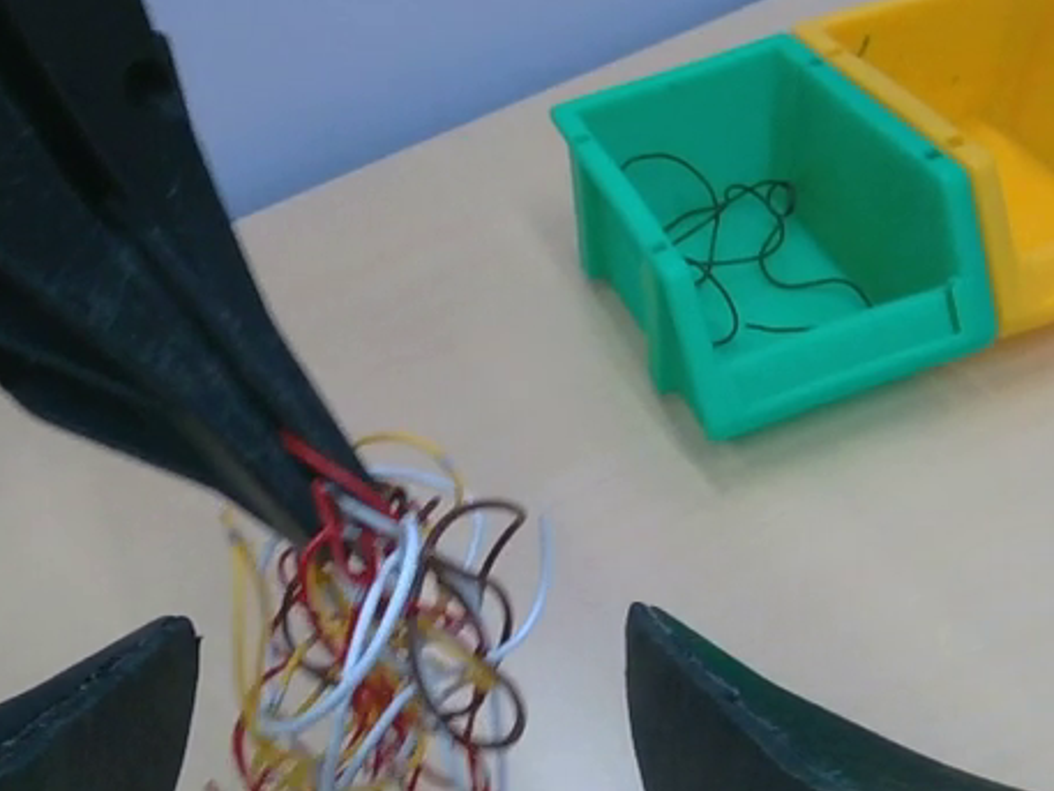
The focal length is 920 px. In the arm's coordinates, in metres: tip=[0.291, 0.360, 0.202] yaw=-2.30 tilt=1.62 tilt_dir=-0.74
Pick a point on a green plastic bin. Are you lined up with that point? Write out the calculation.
Green plastic bin: pixel (787, 238)
Spot straight below the gripper: (411, 641)
Error right in the image ≈ 0.153 m
Error up in the image ≈ 0.315 m
Image right, in the arm's axes = (cos(yaw), sin(yaw)) = (cos(-2.30), sin(-2.30)) = (-0.666, -0.746)
Image up, in the arm's axes = (-sin(yaw), cos(yaw)) = (0.746, -0.666)
Move = error right × image right + error up × image up = 0.153 × (-0.666, -0.746) + 0.315 × (0.746, -0.666) = (0.133, -0.324) m
Goal = tip + move = (0.291, 0.360) + (0.133, -0.324) = (0.424, 0.036) m
Distance to move = √(0.133² + (-0.324)²) = 0.350 m
Lined up (within 0.02 m)? 0.350 ≥ 0.02, so no
